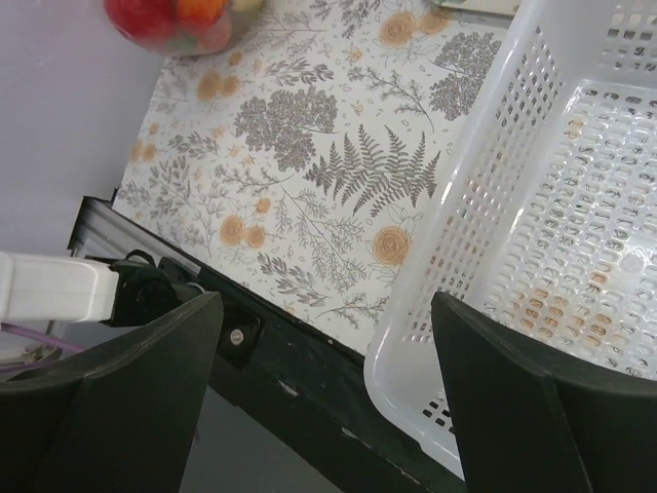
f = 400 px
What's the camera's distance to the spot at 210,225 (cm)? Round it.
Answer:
53 centimeters.
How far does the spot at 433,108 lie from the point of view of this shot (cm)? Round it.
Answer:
41 centimeters.
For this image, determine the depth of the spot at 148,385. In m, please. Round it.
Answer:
0.09 meters.
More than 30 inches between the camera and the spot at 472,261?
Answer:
No.
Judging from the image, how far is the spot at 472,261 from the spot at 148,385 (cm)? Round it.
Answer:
30 centimeters.
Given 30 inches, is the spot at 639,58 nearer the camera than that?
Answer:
Yes.
